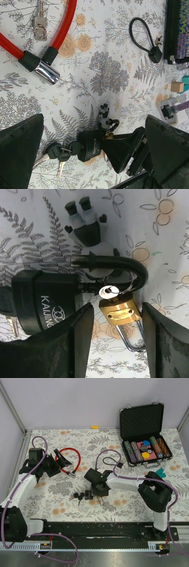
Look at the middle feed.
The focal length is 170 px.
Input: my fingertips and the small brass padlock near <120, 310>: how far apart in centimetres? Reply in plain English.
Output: The gap between the jaw tips and the small brass padlock near <120, 310> is about 0.9 cm.
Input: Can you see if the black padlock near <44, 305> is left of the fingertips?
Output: yes
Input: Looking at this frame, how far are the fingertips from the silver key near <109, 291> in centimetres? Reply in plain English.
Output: The gap from the gripper tips to the silver key near <109, 291> is around 2.3 cm.
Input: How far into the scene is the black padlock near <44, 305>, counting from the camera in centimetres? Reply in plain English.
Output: As far as I can tell, the black padlock near <44, 305> is 13.1 cm from the camera.
